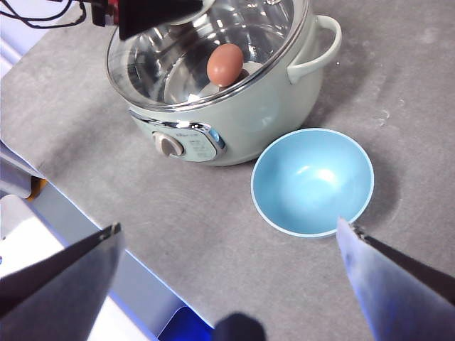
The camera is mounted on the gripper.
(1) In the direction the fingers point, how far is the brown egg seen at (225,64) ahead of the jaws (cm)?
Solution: 29.8 cm in the pointing direction.
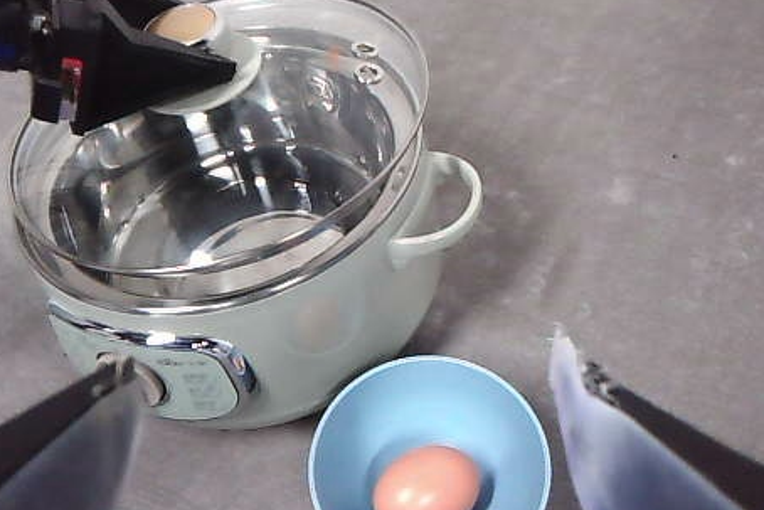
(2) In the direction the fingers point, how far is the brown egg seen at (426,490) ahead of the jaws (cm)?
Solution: 19.5 cm in the pointing direction.
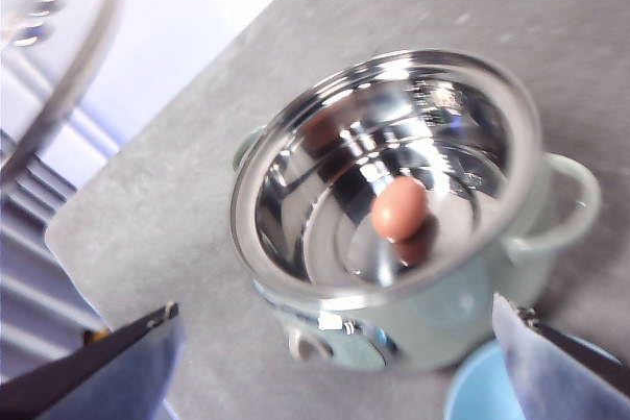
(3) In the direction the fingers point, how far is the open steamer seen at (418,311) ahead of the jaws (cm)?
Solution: 13.1 cm in the pointing direction.
